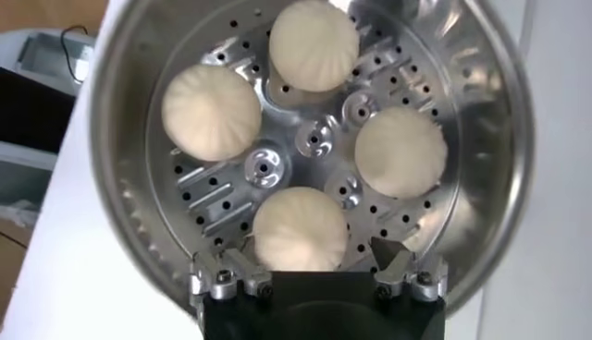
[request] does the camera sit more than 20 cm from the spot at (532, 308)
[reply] Yes
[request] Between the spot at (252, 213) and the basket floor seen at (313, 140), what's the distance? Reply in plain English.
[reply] Straight-line distance, the spot at (252, 213) to the basket floor seen at (313, 140): 8.3 cm.
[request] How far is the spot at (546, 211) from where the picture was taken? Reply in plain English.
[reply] The spot at (546, 211) appears at a camera distance of 37.2 cm.
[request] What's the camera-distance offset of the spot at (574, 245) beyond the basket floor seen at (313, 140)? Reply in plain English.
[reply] The range offset of the spot at (574, 245) beyond the basket floor seen at (313, 140) is 6.0 cm.
